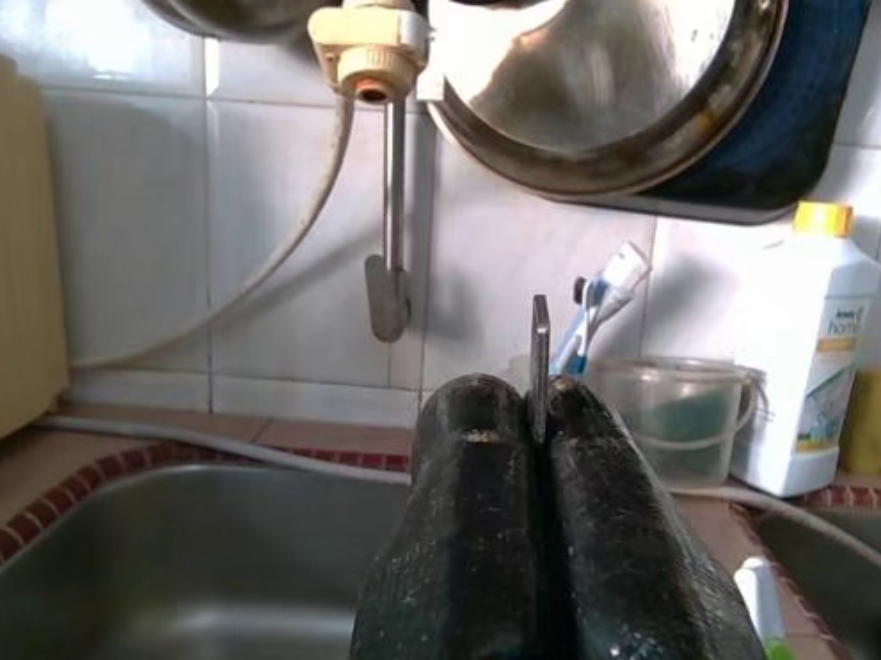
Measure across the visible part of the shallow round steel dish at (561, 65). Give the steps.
Physical size ≈ 23.2 cm
Edges: (437, 68), (767, 62)
Size in pixels = √((767 - 437)² + (68 - 62)²) = 330 px
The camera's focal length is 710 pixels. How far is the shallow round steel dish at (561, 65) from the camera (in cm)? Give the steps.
Distance = focal length · physical size / size in pixels = 710 · 23.2 / 330 = 49.9 cm
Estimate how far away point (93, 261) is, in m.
0.599
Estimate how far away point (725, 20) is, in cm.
46.0
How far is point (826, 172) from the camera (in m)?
0.583
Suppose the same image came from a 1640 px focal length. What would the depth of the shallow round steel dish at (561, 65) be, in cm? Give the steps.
Distance = focal length · physical size / size in pixels = 1640 · 23.2 / 330 = 115.3 cm
